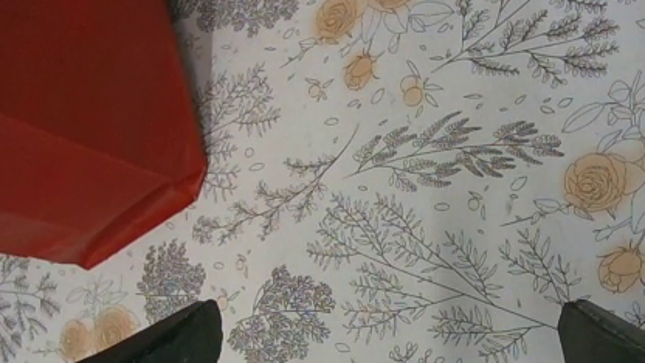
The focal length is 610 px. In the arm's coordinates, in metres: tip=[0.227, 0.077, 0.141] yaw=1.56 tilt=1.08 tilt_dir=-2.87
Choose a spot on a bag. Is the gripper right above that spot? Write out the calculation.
Bag: pixel (48, 138)
Spot straight below the gripper: (541, 319)
Gap right in the picture ≈ -0.207 m
Gap up in the picture ≈ 0.086 m
Picture right, in the arm's axes = (cos(yaw), sin(yaw)) = (cos(1.56), sin(1.56)) = (0.011, 1.000)
Picture up, in the arm's axes = (-sin(yaw), cos(yaw)) = (-1.000, 0.011)
Move = gap right × picture right + gap up × picture up = -0.207 × (0.011, 1.000) + 0.086 × (-1.000, 0.011) = (-0.088, -0.206) m
Target = tip + move = (0.227, 0.077) + (-0.088, -0.206) = (0.139, -0.129) m
Distance to move = √((-0.088)² + (-0.206)²) = 0.224 m
Lined up (within 0.02 m)? 0.224 ≥ 0.02, so no
